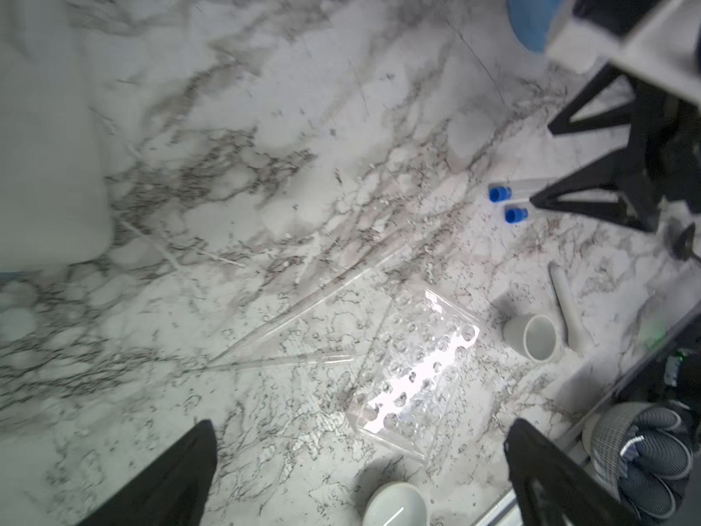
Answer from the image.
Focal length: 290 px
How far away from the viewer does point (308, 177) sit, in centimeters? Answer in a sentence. The distance from the camera to point (308, 177) is 27 cm.
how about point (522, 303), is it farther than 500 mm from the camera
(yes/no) no
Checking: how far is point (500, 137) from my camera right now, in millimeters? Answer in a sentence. Seen from the camera, point (500, 137) lies at a depth of 330 mm.
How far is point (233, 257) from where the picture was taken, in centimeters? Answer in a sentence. From the lens, point (233, 257) is about 26 cm away.
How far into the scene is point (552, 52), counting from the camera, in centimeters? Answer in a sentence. Point (552, 52) lies at roughly 16 cm from the camera.
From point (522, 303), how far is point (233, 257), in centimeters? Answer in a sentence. The estimated distance from point (233, 257) to point (522, 303) is 31 cm.
